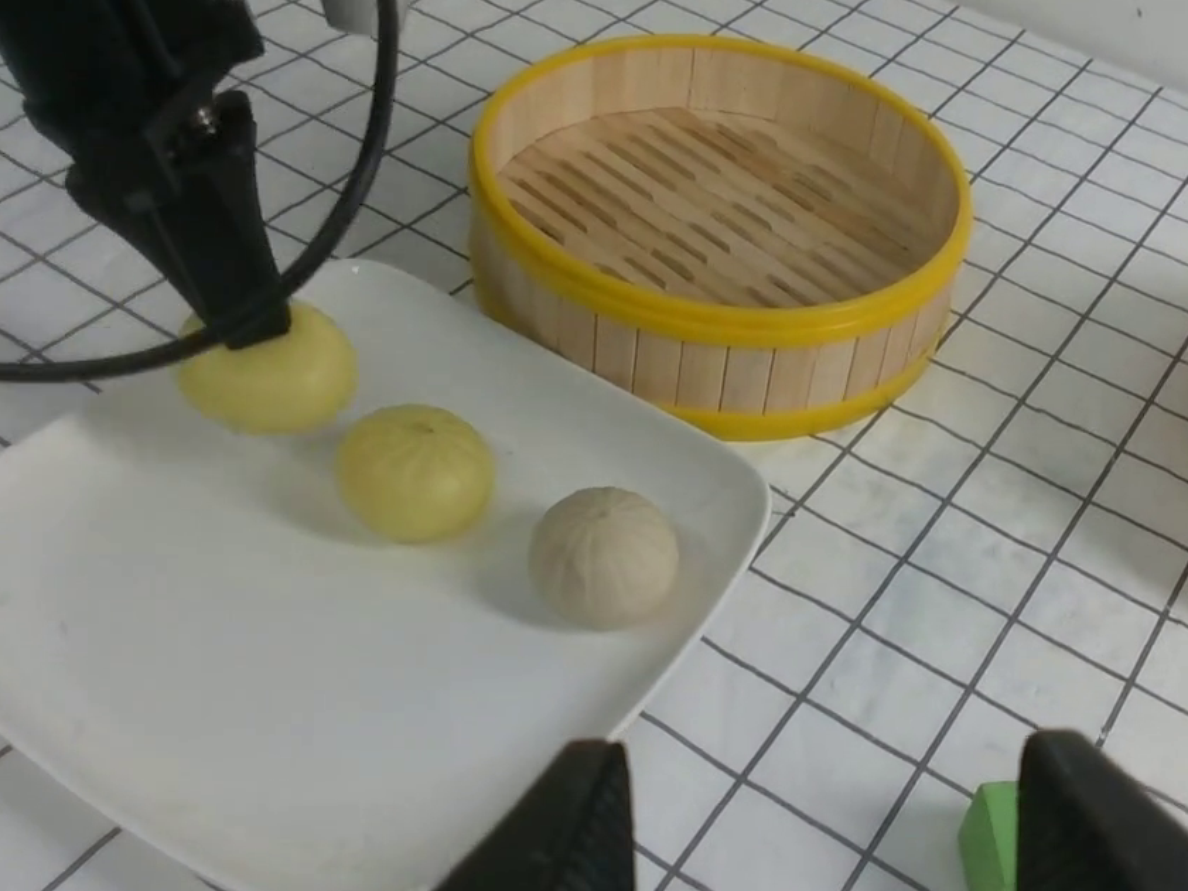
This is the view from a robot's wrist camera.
Since the basket seen at (721,194) won't move, the green cube seen at (992,819) must go to the left in the image to meet it.
Sliding the green cube seen at (992,819) over to the basket seen at (721,194) would move it in the image in this vertical direction: up.
Pushing the basket seen at (721,194) to the green cube seen at (992,819) moves it, in depth from the camera, closer
